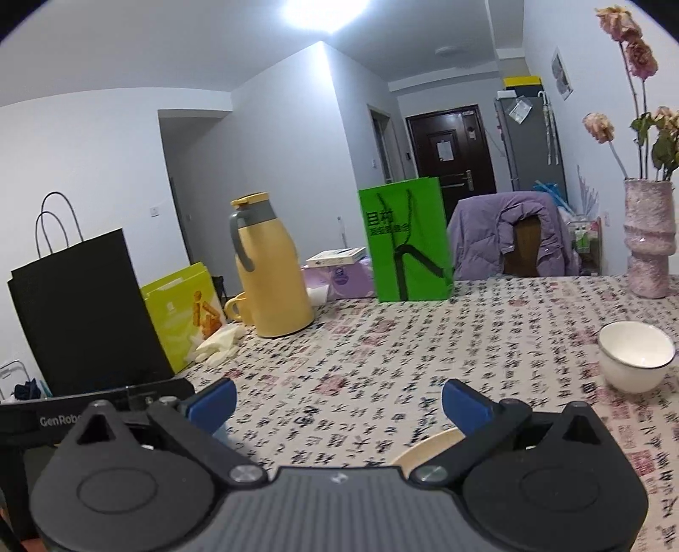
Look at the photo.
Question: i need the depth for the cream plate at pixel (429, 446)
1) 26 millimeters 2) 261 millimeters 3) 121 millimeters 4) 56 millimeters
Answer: 2

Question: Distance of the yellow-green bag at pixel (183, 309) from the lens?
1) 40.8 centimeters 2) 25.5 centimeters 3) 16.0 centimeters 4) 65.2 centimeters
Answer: 4

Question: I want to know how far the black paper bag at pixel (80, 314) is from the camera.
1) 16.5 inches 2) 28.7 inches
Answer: 1

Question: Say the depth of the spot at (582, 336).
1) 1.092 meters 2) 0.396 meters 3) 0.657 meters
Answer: 2

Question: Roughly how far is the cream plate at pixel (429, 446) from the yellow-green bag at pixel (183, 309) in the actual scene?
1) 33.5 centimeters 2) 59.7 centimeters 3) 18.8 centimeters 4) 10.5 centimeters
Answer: 2

